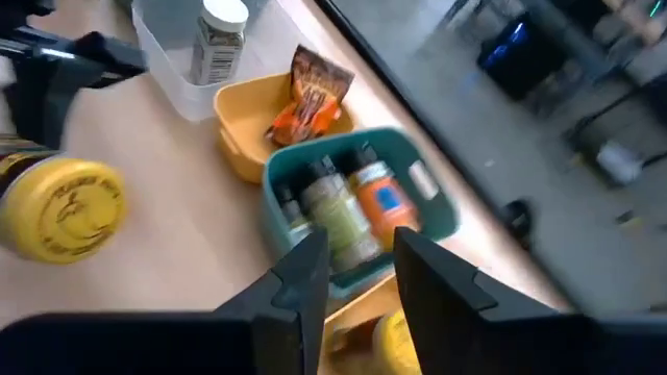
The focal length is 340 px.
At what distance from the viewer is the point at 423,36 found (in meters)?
2.723

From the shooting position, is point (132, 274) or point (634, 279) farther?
point (634, 279)

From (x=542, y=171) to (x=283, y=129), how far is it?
8.571 ft

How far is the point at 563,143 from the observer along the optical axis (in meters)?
2.829

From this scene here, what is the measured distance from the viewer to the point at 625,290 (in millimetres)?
2162

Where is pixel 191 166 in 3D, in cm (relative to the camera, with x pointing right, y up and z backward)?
(-15.2, 2.5, -36.4)

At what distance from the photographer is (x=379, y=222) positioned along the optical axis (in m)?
0.352

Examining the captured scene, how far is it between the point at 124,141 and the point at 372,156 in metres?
0.260

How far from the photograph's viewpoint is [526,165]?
2.408 m

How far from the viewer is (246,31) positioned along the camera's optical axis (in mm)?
487

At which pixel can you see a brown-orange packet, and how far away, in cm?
(303, 99), 40.2 cm

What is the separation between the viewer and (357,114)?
520 millimetres

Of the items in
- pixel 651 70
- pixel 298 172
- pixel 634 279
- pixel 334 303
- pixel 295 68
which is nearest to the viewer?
pixel 334 303

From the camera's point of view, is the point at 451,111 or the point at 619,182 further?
the point at 619,182

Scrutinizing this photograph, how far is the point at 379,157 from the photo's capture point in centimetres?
43.0

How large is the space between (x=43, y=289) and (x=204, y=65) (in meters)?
0.257

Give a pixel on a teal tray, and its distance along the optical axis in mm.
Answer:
[438, 203], 399 mm

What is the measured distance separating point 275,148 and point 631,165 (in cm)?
358.7

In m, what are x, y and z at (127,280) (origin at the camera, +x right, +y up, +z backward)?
(-0.176, -0.079, -0.289)
